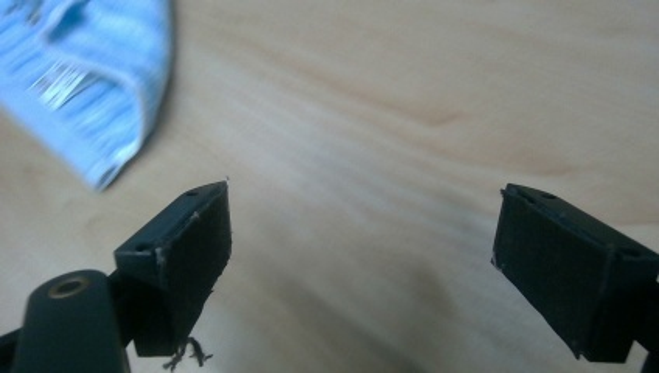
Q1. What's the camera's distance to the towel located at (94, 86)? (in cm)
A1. 17.5 cm or so.

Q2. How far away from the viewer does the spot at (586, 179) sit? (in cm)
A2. Depth: 14.2 cm.

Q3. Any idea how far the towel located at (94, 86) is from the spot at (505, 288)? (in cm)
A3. It comes to 21.4 cm.

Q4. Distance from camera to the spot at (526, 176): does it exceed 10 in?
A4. Nope

